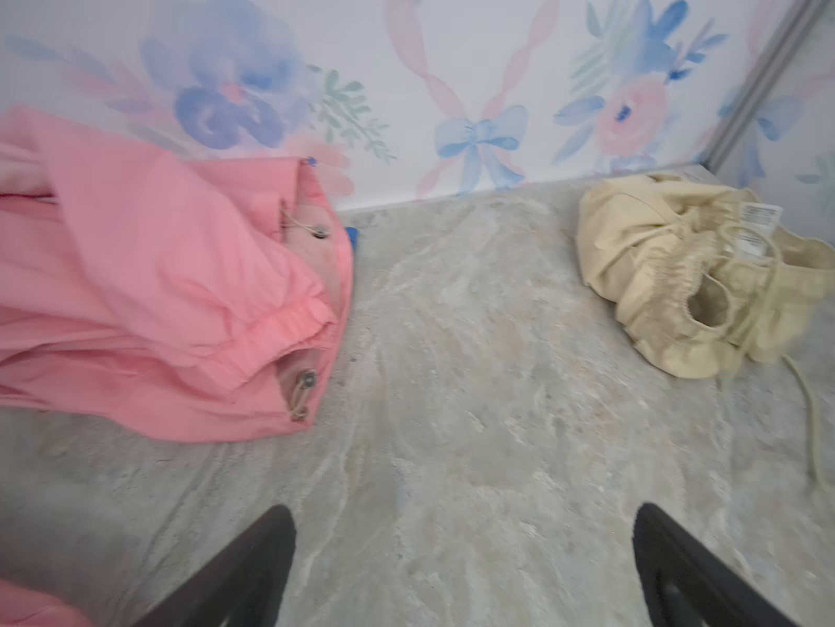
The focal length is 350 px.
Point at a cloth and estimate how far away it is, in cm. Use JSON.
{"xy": [146, 297], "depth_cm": 22.3}
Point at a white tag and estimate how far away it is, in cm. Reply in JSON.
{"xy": [759, 216], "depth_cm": 41.3}
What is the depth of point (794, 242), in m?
0.40
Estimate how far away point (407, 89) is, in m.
0.44
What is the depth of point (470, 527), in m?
0.28
